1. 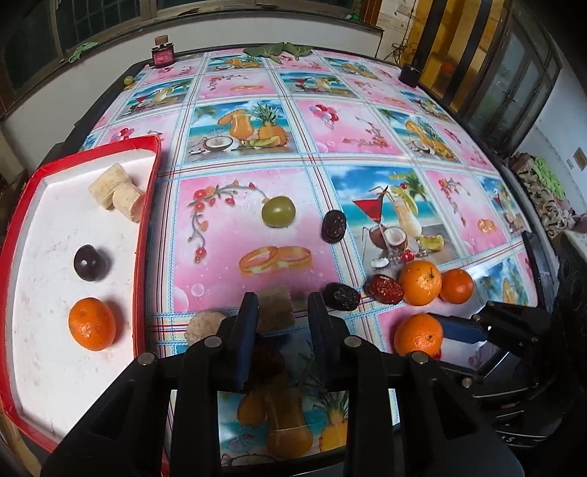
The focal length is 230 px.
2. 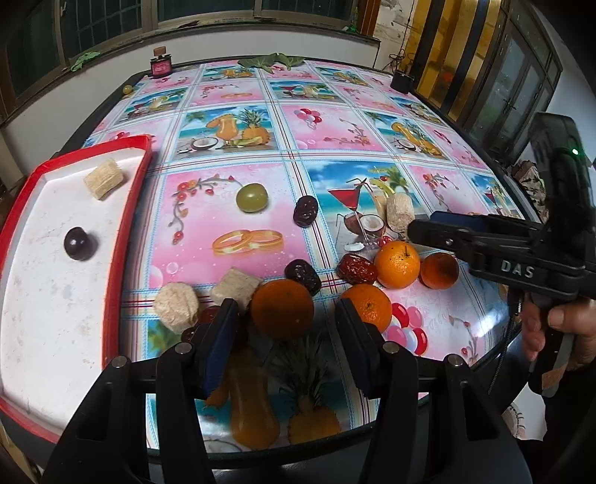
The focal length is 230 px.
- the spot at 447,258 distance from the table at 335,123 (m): 0.245
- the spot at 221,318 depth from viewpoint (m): 0.094
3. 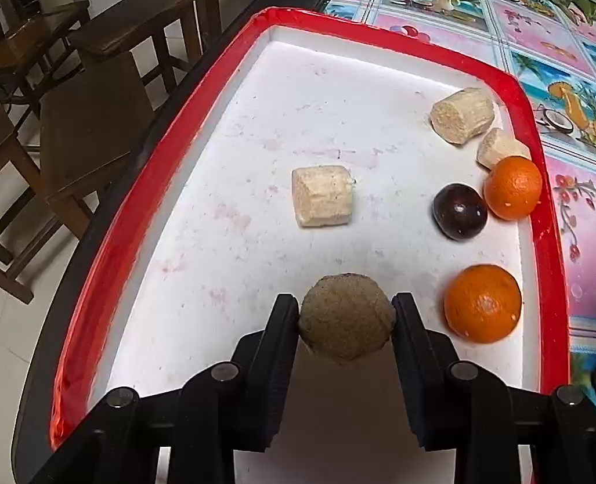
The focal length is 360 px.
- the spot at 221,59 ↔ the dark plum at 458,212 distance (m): 0.162
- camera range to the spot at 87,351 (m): 0.126
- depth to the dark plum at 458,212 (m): 0.162
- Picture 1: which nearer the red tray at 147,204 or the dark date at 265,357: dark date
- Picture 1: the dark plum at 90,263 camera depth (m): 0.123
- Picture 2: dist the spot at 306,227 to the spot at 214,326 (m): 0.120
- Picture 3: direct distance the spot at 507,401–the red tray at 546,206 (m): 0.150
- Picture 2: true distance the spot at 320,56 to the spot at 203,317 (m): 1.536
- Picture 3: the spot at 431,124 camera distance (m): 0.215
